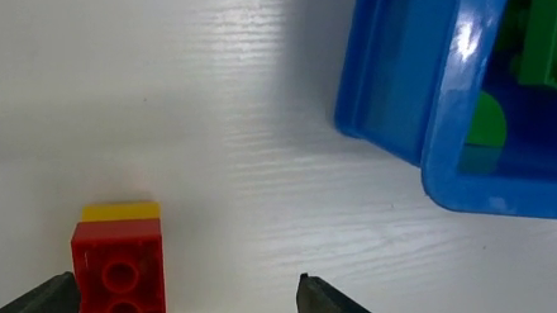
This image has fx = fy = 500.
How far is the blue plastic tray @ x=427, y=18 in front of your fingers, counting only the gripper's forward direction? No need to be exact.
59mm
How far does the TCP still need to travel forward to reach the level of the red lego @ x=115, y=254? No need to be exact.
21mm
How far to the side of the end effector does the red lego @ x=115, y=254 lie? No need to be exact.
25mm to the left
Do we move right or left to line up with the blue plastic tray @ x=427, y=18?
right
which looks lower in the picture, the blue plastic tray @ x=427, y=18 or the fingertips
the fingertips
